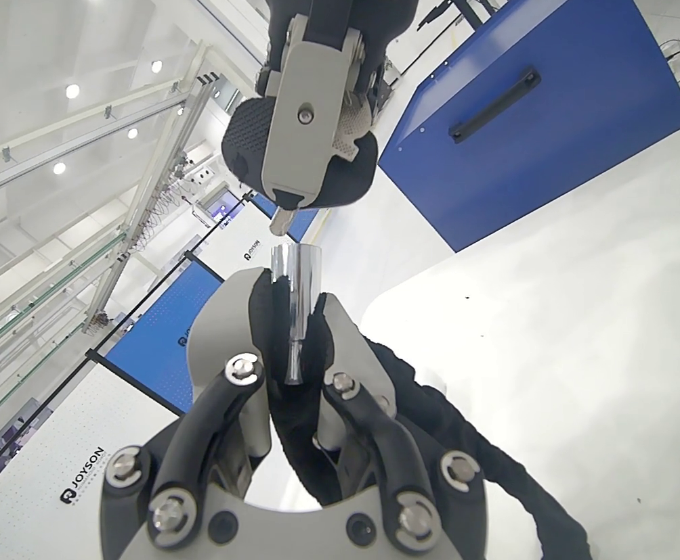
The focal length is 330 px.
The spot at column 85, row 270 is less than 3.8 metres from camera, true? no
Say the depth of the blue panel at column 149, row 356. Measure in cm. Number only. 269.2
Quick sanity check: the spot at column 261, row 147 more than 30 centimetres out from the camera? no
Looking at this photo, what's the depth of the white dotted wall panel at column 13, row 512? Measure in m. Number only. 1.655
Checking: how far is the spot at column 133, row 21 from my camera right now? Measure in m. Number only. 3.801
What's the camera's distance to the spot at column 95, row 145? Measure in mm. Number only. 4427
